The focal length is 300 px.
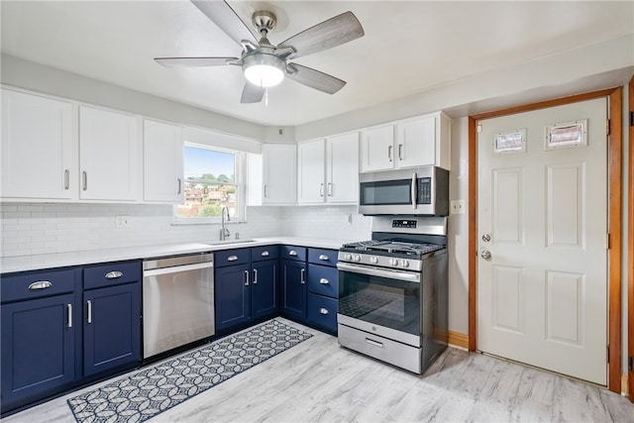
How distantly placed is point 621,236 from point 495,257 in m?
0.83

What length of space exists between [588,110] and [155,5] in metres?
3.05

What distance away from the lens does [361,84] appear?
8.87ft

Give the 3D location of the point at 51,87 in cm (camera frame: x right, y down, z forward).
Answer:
(-210, -98, 238)

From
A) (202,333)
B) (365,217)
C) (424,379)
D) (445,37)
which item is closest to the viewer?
(445,37)

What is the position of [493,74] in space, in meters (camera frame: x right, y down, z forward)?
(1.41, -1.09, 2.41)

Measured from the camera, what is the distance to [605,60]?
196 centimetres

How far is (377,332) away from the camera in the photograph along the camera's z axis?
2602 mm

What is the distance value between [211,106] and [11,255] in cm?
214

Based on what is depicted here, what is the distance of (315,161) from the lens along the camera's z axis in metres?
3.76

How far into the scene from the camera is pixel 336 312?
3.10 m

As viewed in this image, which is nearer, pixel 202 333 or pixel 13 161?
pixel 13 161

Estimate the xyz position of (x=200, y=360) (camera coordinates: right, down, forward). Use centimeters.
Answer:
(-100, 128, 260)

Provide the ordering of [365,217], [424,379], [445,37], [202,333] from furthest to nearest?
[365,217] → [202,333] → [424,379] → [445,37]

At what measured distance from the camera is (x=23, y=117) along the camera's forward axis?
221 cm

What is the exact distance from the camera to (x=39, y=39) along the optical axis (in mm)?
2016

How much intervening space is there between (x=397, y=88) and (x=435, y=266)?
165 centimetres

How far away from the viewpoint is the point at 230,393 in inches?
84.8

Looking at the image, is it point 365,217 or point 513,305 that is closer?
point 513,305

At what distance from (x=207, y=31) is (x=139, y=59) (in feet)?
2.49

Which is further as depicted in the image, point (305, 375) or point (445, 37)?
point (305, 375)

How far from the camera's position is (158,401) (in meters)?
2.05

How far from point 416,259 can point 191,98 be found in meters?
2.65
